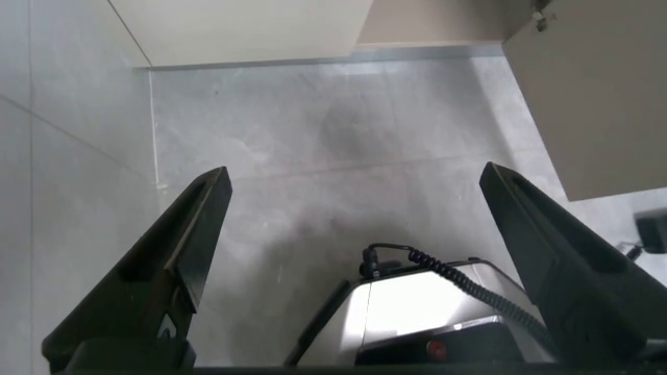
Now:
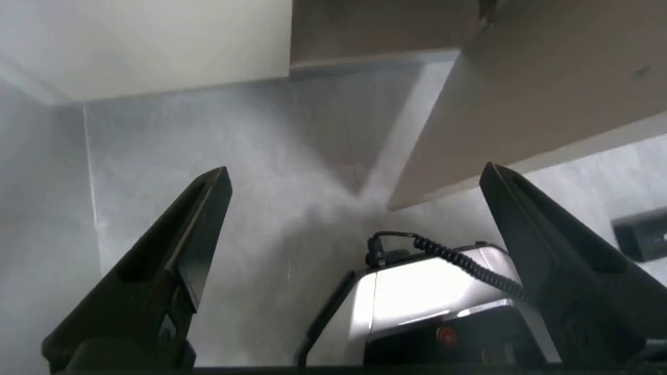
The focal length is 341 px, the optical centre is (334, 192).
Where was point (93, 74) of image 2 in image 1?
[187, 35]
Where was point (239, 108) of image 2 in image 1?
[296, 85]
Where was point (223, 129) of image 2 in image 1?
[281, 104]
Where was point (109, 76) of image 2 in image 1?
[201, 38]
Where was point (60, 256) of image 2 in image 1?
[134, 211]
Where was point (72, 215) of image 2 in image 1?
[140, 175]
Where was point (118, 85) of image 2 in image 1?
[204, 49]
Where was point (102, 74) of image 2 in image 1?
[195, 36]
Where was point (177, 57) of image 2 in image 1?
[268, 24]
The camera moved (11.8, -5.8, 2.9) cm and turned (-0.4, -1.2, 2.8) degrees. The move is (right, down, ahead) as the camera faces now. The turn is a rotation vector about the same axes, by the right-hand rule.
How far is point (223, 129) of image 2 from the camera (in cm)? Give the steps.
In image 1: (281, 104)
Lens distortion: small
Corrected for the turn = (281, 104) rotated by (0.4, 1.2, -2.8) degrees = (284, 104)
Disparity in x = 284 - 223 = 61 px
Pixels from centre = 284 - 334 = -50 px
Depth = (focal length * move right - pixels from centre * move ahead) / disparity = (341 * 11.8 - (-50) * 2.9) / 61 = (4023.8 - (-145)) / 61 = 4168.8 / 61 = 68.3 cm
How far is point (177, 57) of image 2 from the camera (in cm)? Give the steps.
In image 1: (268, 24)
Lens distortion: small
Corrected for the turn = (268, 24) rotated by (0.4, 1.2, -2.8) degrees = (267, 25)
Disparity in x = 267 - 177 = 90 px
Pixels from centre = 267 - 334 = -67 px
Depth = (focal length * move right - pixels from centre * move ahead) / disparity = (341 * 11.8 - (-67) * 2.9) / 90 = (4023.8 - (-194.3)) / 90 = 4218.1 / 90 = 46.9 cm
